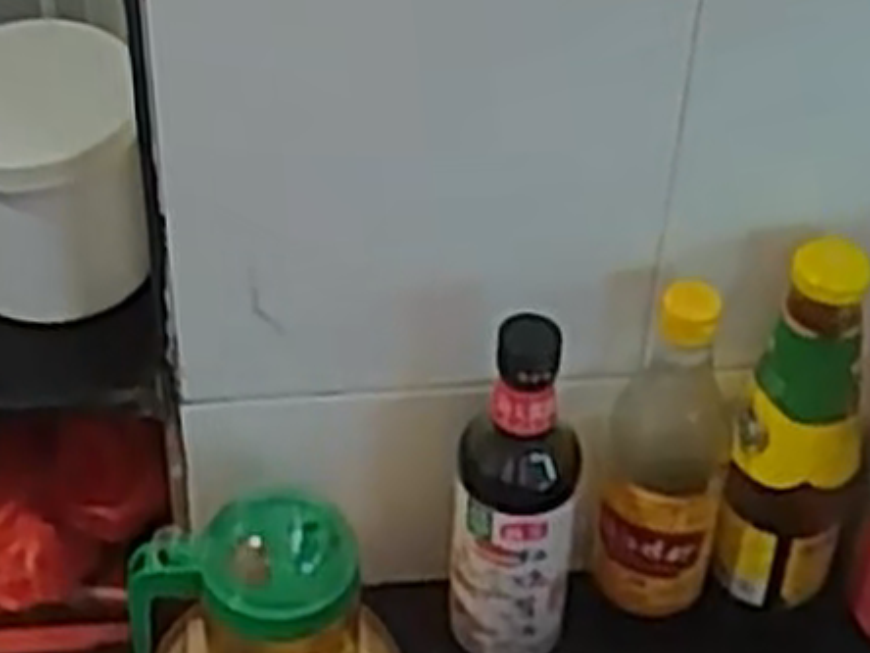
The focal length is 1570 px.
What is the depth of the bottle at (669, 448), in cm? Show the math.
Edges: (692, 278), (642, 616)
True size ≈ 18.6 cm
Apparent size = √((692 − 642)² + (616 − 278)²) = 342 px
Distance = focal length × true size / apparent size = 1570 × 18.6 / 342 = 85.4 cm
